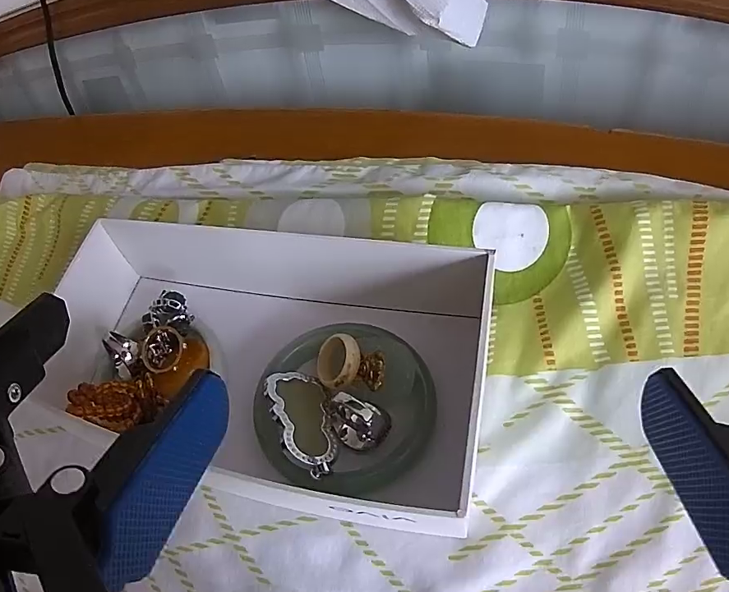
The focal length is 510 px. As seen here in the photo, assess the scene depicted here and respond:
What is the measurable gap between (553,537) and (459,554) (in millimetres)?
33

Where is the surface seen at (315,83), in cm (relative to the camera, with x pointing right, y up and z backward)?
(-4.4, 17.1, -38.5)

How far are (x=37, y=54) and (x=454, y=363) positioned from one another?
51.7cm

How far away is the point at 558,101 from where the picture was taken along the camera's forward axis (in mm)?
341

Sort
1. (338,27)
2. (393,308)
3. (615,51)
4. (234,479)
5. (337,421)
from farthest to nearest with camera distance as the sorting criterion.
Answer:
(338,27), (615,51), (393,308), (337,421), (234,479)

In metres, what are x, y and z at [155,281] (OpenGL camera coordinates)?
(-0.111, 0.005, -0.253)

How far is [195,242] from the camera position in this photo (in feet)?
0.707

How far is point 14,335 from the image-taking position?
118mm

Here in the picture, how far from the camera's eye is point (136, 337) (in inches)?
8.81

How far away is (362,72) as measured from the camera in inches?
14.47

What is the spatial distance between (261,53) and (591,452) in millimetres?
365

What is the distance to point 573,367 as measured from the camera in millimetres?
191

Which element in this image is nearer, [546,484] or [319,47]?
[546,484]

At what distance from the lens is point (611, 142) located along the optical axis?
266 mm

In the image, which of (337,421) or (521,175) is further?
(521,175)

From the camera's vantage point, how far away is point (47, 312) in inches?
5.25

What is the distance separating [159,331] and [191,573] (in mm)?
103
